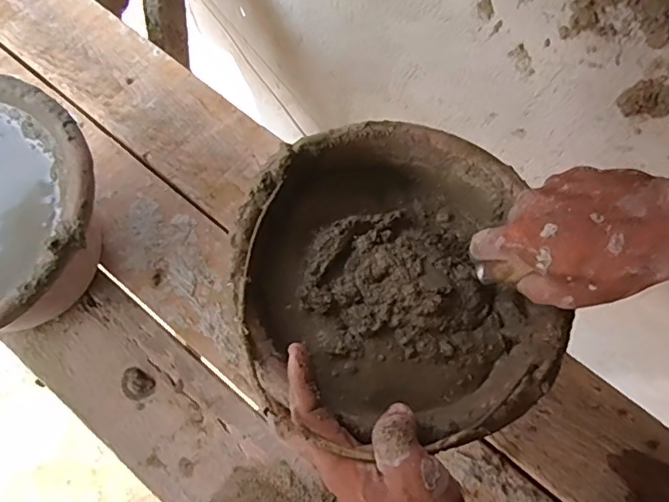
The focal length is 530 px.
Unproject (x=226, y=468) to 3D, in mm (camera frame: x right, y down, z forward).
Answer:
(-103, 208, 506)

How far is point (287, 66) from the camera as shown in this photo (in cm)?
108.6

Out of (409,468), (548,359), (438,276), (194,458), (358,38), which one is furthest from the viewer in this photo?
(358,38)

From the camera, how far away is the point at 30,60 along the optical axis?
0.645m

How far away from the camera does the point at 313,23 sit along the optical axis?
0.901 meters

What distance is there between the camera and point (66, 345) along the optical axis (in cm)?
54.1

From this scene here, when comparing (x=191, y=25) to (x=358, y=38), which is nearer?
(x=358, y=38)

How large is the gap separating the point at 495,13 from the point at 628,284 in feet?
1.523

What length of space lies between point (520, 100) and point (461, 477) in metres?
0.503

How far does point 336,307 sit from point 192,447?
23.8cm

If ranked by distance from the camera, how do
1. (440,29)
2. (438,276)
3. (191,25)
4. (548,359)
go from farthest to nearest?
(191,25)
(440,29)
(438,276)
(548,359)

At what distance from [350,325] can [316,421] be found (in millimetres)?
91

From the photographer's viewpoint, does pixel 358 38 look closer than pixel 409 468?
No

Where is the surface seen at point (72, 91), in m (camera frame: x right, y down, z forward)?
(-0.310, -0.188, 0.624)

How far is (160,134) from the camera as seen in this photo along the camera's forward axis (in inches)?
23.88

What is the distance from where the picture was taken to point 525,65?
26.64 inches

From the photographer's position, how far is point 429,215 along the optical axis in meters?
0.464

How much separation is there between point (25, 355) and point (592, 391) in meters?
0.566

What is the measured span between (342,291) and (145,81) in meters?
0.404

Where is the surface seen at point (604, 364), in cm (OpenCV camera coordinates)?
(62.9, 26.4, 123.0)

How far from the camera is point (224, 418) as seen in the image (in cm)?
52.1

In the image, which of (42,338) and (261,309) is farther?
(42,338)

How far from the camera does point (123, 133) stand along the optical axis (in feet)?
1.990
